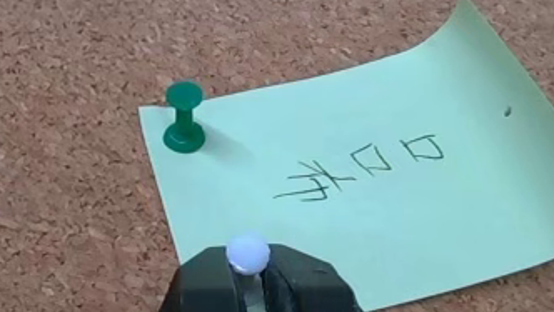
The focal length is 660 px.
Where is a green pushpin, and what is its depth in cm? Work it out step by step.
Position in the image: (186, 119)
Edges: (184, 82), (184, 152)
Size in pixels = 152 − 82 = 70 px
True size ≈ 1.3 cm
Depth = focal length × true size / size in pixels = 660 × 1.3 / 70 = 12.3 cm
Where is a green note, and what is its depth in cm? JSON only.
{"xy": [391, 186], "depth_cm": 11.7}
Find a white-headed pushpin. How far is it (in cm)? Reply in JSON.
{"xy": [246, 252], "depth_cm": 9.4}
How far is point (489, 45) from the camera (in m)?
0.14
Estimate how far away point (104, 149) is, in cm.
11.9
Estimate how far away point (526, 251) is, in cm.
11.1
